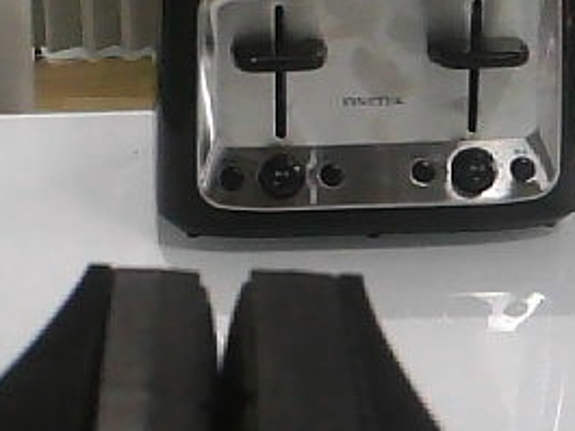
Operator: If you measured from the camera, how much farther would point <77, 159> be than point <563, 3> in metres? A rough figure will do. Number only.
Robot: 0.20
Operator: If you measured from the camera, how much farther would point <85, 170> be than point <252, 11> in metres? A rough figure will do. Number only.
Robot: 0.18
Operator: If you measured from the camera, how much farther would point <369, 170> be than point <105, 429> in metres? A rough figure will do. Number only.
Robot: 0.55
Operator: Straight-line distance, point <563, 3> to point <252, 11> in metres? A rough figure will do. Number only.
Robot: 0.18
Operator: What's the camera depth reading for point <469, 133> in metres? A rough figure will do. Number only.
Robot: 0.64
